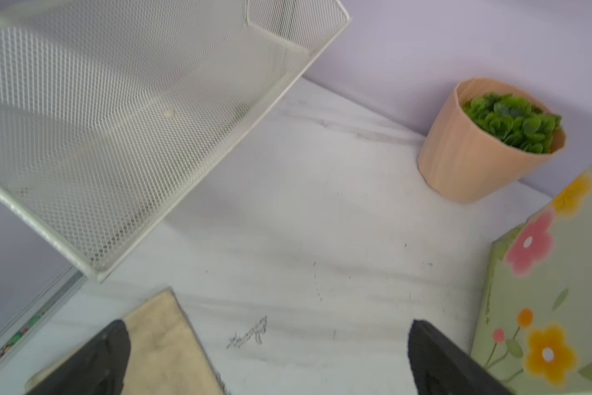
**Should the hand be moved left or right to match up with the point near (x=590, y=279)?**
right

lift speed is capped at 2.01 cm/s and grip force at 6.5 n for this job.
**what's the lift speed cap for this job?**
the lift speed is capped at 2.01 cm/s.

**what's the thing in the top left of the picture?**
a white mesh basket or tray

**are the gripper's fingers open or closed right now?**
they're open, with a wide gap between them.

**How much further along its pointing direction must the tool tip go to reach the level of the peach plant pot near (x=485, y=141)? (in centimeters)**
about 24.5 centimeters

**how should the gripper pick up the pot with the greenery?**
grip it gently by its sides and keep it upright so nothing spills out.

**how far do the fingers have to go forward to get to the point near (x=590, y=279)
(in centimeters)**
about 8.5 centimeters

